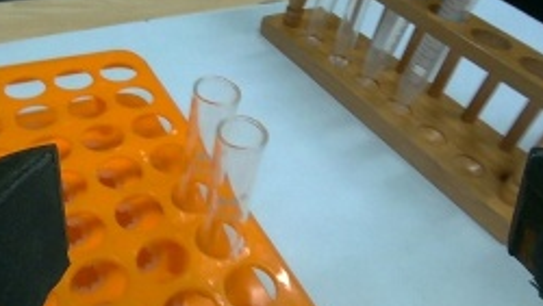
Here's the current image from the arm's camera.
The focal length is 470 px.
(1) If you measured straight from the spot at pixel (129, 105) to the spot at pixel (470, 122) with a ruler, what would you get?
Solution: 0.224 m
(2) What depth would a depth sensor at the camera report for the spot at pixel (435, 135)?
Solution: 0.307 m
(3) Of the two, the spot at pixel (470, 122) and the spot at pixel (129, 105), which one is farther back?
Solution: the spot at pixel (470, 122)
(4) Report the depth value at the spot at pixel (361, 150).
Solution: 0.304 m
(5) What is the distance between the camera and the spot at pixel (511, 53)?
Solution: 0.251 m
